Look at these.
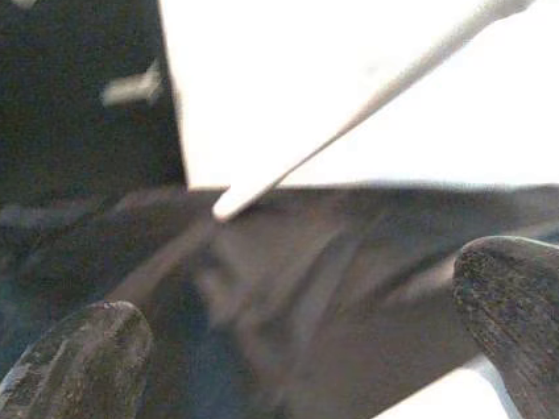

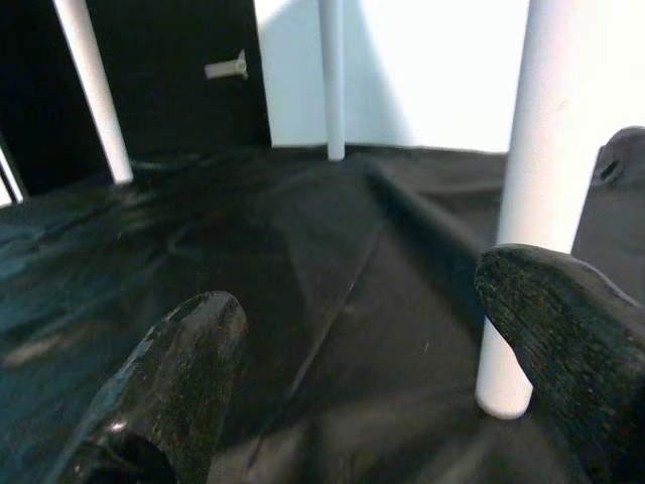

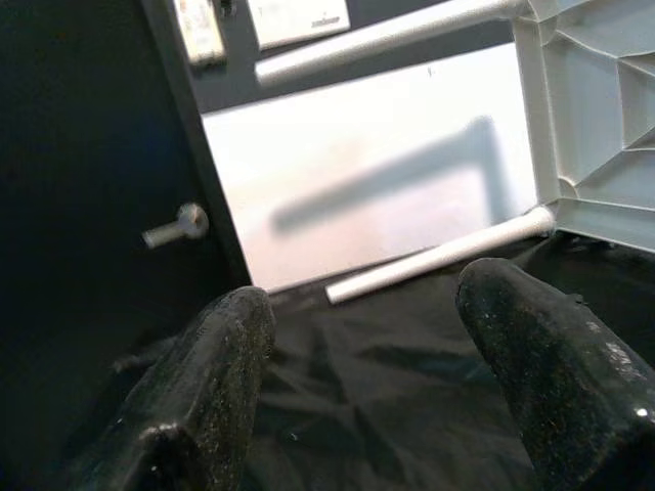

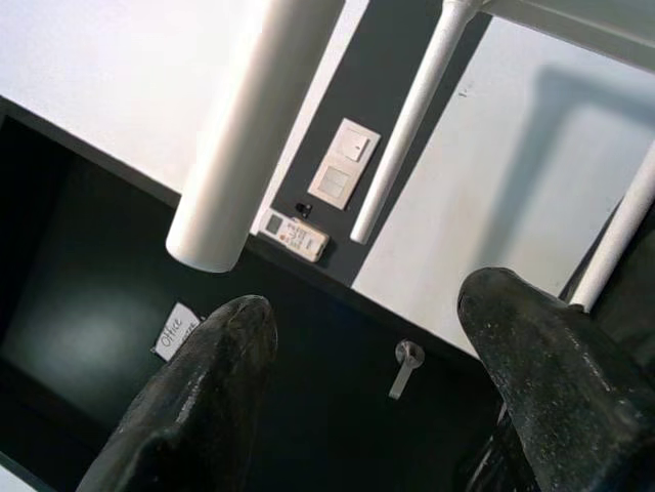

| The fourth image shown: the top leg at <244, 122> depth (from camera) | 133 millimetres |
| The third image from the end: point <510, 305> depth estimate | 88 millimetres |
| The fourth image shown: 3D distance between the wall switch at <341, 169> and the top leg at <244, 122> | 655 millimetres |
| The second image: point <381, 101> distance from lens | 664 millimetres |
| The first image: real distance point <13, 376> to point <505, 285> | 75 millimetres |
